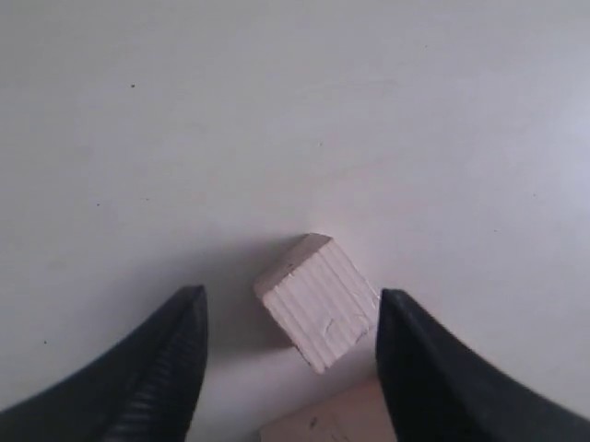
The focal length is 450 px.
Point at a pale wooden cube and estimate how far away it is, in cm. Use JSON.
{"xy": [314, 292], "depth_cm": 23.0}
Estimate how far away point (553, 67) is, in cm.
31.4
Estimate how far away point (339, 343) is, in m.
0.23
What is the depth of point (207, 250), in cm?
26.7
